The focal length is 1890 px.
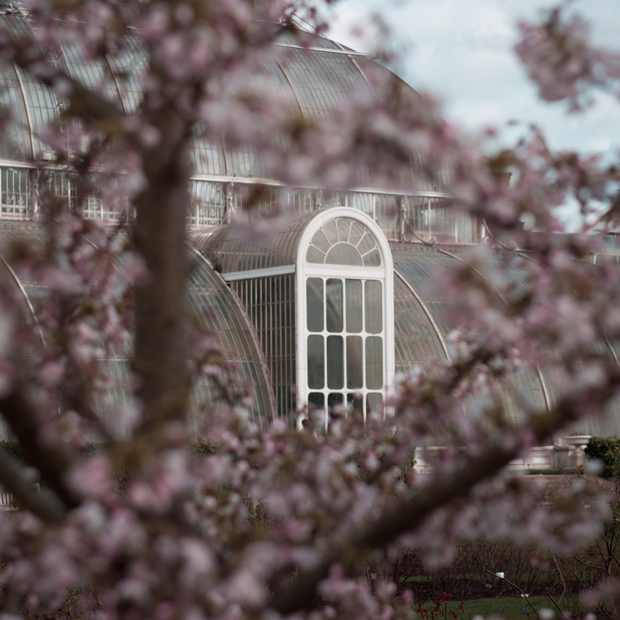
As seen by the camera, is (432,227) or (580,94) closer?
(580,94)

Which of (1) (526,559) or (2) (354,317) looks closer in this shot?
(1) (526,559)

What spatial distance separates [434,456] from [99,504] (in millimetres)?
2193

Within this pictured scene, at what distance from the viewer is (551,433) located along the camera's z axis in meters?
5.61

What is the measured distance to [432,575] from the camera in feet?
86.5

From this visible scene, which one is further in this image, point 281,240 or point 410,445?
point 281,240

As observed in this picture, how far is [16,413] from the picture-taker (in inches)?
216

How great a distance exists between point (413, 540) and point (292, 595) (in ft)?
5.39

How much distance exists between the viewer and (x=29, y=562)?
5.59 meters

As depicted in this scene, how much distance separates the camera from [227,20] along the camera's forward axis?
18.8 ft

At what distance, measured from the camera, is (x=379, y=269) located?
42.4 m

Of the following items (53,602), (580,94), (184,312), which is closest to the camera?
(184,312)

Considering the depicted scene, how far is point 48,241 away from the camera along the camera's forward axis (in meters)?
7.29

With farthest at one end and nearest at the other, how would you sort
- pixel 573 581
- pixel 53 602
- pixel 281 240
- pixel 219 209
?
1. pixel 219 209
2. pixel 281 240
3. pixel 573 581
4. pixel 53 602

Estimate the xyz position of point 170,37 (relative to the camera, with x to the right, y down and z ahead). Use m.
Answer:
(-0.40, -0.78, 5.44)

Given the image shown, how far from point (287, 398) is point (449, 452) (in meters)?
33.3

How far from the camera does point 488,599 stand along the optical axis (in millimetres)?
24641

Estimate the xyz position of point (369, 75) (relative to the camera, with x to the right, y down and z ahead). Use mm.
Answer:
(249, -989, 7961)

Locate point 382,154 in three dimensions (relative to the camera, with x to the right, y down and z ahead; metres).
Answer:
(0.23, -0.50, 6.08)

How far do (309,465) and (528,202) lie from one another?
1935mm

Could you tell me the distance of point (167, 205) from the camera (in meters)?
6.29

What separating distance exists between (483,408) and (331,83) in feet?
168

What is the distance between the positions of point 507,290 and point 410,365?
124 ft
